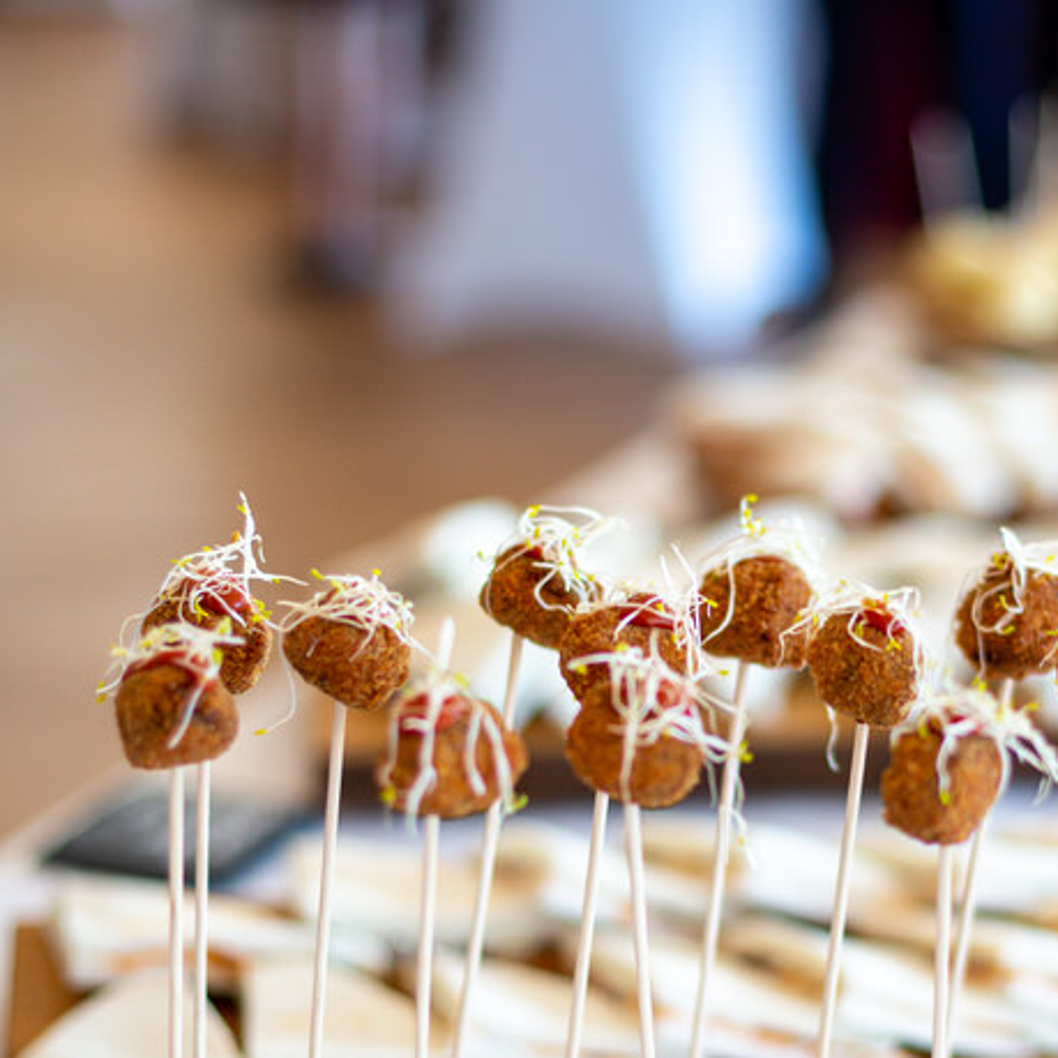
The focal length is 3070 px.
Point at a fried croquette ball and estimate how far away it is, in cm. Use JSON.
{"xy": [448, 754], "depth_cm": 63.8}
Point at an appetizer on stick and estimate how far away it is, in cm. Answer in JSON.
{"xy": [771, 641], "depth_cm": 68.6}
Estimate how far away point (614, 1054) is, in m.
0.817
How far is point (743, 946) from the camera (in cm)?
87.5
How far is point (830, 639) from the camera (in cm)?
66.7
